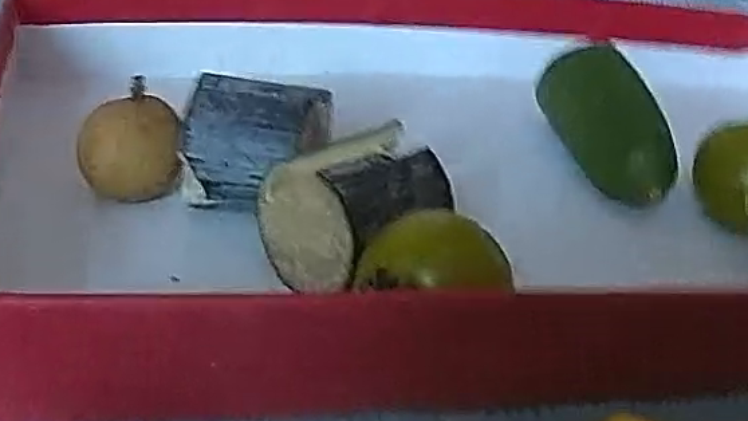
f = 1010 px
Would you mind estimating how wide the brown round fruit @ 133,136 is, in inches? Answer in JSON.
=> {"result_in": 1.2}
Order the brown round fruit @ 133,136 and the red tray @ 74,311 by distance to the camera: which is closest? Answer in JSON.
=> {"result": "red tray"}
